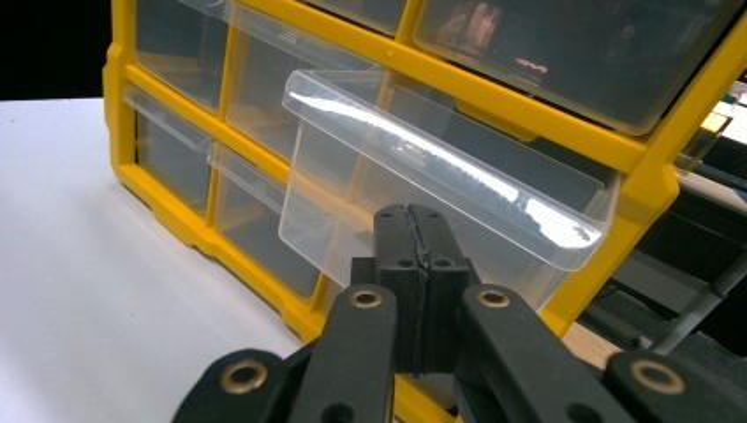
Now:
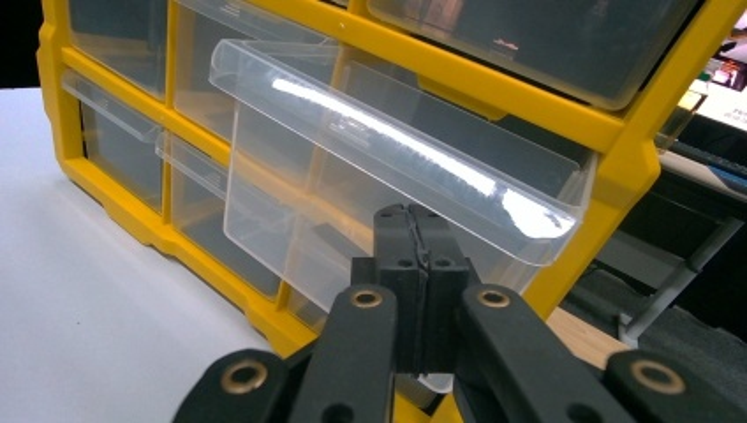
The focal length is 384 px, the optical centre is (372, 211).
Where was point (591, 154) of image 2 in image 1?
[615, 174]
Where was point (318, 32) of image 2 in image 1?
[366, 58]
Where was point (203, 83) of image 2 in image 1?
[255, 100]
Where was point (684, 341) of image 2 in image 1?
[709, 369]
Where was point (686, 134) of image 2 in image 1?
[711, 156]
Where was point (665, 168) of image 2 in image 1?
[687, 189]
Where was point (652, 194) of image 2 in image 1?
[675, 216]
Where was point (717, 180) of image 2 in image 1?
[743, 203]
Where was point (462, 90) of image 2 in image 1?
[498, 114]
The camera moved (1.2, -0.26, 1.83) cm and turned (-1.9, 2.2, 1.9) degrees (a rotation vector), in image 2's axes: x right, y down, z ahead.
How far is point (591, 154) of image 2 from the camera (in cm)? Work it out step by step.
Match in image 1: (615, 174)
Lens distortion: small
Corrected for the turn = (615, 174) rotated by (1.9, -2.2, -1.9) degrees = (594, 154)
Parallax in x = 594 - 591 = 3 px, too small to triangulate
Estimated depth: about 13.8 cm
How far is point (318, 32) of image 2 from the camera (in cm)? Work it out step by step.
Match in image 1: (366, 58)
Lens distortion: small
Corrected for the turn = (366, 58) rotated by (1.9, -2.2, -1.9) degrees = (346, 43)
Parallax in x = 346 - 318 = 28 px
Pixels from centre = 346 - 372 = -26 px
Depth = (focal length * move right - pixels from centre * move ahead) / parallax = (384 * 1.2 - (-26) * 1.83) / 28 = (460.8 - (-47.58)) / 28 = 508.38 / 28 = 18.2 cm
